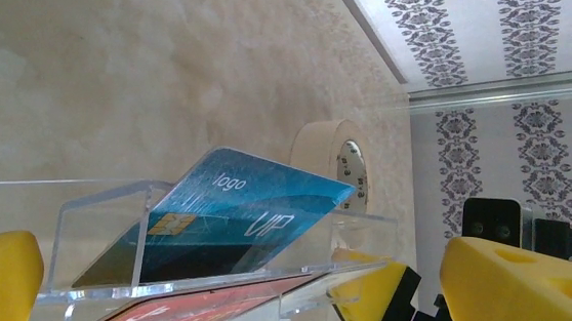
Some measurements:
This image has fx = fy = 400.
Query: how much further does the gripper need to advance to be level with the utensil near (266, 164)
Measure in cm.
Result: can't see any utensil
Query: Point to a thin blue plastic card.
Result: (234, 213)
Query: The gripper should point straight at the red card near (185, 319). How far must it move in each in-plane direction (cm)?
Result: left by 1.7 and down by 4.0
